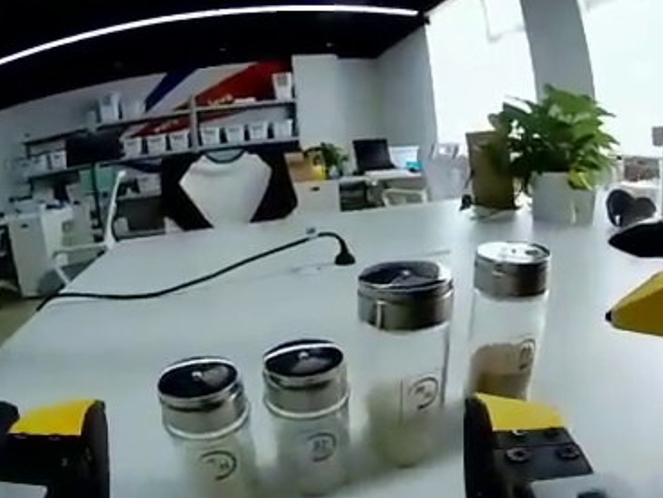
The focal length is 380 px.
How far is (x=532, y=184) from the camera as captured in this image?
937mm

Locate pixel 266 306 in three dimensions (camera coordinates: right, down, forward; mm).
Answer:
(-87, 78, 503)

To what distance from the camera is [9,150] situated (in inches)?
155.59

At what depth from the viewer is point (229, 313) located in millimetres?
483

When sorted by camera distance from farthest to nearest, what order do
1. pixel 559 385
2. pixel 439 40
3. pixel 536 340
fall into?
pixel 439 40 → pixel 559 385 → pixel 536 340

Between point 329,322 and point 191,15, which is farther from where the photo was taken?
point 191,15

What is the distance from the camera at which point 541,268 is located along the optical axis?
0.214 metres

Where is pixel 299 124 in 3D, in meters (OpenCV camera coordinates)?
(-0.435, -1.748, 5.125)

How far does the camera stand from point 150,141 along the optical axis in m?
4.676

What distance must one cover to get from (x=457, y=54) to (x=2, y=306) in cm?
519.8

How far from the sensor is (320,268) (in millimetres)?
663

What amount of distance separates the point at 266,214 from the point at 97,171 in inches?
118.99

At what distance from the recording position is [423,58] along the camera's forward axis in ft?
13.827

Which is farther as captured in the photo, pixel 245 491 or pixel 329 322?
pixel 329 322

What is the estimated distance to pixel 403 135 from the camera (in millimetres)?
5096

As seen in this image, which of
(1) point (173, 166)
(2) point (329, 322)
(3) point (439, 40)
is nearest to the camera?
(2) point (329, 322)

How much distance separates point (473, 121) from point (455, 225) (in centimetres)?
319.2

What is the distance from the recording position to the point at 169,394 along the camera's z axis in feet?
0.520

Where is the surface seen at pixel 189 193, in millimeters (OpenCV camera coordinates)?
(-485, -191, 1224)

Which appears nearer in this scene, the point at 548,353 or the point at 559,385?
the point at 559,385

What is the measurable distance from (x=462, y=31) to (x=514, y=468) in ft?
14.103

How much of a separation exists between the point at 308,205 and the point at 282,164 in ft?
5.566

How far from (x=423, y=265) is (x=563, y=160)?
86.5 centimetres
